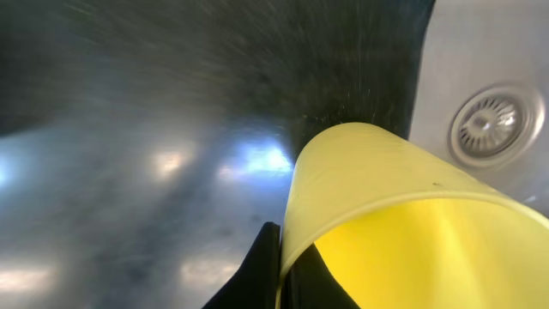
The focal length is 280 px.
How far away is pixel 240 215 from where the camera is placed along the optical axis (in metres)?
0.18

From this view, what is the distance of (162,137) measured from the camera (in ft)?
0.53

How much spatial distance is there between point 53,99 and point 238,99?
0.10m

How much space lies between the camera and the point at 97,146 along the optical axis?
161mm

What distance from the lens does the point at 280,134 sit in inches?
6.41

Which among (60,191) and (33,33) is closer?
(33,33)

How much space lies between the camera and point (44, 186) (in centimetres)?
16.8

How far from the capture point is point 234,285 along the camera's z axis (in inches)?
2.58

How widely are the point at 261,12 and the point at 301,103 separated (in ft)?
0.17

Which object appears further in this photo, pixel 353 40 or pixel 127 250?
pixel 127 250

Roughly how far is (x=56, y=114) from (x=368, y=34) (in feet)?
0.57

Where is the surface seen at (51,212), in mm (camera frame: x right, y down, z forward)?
(-139, 37, 175)

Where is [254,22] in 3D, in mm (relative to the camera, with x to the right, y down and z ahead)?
(-8, -67, 140)

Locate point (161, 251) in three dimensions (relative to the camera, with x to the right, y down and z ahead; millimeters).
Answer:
(-74, 66, 189)

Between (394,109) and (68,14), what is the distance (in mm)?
177

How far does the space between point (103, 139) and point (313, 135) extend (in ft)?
0.40

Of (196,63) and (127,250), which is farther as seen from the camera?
(127,250)

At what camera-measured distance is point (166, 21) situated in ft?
0.46

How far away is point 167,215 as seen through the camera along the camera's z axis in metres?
0.18

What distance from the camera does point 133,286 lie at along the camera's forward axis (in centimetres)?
19.8

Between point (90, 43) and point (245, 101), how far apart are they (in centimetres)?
8.4
